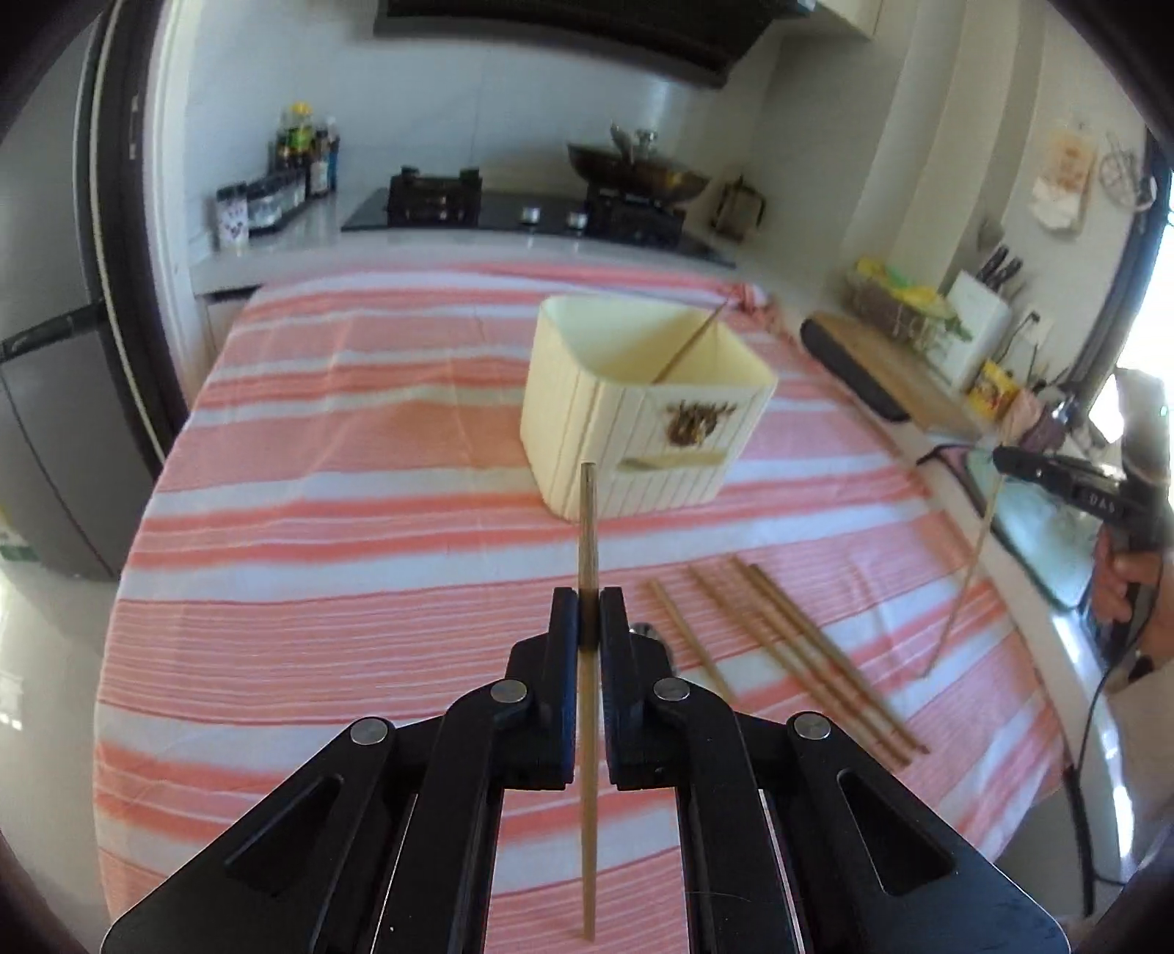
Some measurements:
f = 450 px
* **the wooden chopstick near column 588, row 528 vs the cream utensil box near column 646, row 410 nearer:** the wooden chopstick
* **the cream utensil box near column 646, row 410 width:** 18.0 cm
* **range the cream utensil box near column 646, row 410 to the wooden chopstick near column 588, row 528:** 15.1 cm
